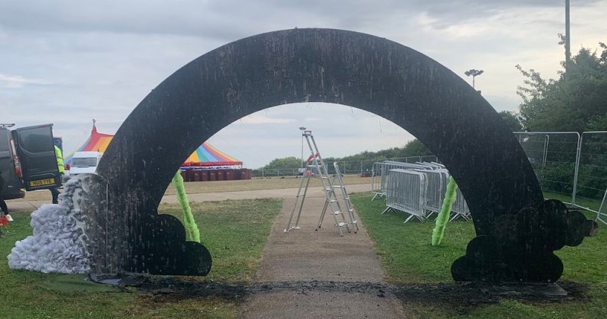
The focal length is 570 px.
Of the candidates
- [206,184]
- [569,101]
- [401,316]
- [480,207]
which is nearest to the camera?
[401,316]

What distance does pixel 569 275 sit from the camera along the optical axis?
7367mm

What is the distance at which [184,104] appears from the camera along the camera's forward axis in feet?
23.1

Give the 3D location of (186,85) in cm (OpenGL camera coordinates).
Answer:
(-144, 91, -703)

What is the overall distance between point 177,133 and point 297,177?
29616 mm

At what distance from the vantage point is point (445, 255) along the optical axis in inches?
345

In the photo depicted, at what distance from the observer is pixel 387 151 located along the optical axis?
3831 centimetres

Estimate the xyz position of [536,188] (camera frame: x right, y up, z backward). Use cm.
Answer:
(279, -34, -680)

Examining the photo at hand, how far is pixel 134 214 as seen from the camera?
702cm

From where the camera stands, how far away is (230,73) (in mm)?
7016

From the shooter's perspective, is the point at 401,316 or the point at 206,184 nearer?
the point at 401,316

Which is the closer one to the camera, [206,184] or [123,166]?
[123,166]

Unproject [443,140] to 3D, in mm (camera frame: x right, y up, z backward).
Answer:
(1710, 230, -6965)

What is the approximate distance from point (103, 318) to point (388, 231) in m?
7.02

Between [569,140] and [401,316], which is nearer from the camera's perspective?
[401,316]

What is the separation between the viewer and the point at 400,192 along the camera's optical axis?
555 inches

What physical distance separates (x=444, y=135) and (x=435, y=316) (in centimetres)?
229

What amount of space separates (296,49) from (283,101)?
25.9 inches

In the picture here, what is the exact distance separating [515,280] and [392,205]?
7.80 m

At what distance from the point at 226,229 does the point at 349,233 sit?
2.57 meters

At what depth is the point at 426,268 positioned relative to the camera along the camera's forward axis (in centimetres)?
794

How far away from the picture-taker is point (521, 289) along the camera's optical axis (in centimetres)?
653

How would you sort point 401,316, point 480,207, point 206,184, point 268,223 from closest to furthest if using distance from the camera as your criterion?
point 401,316 < point 480,207 < point 268,223 < point 206,184
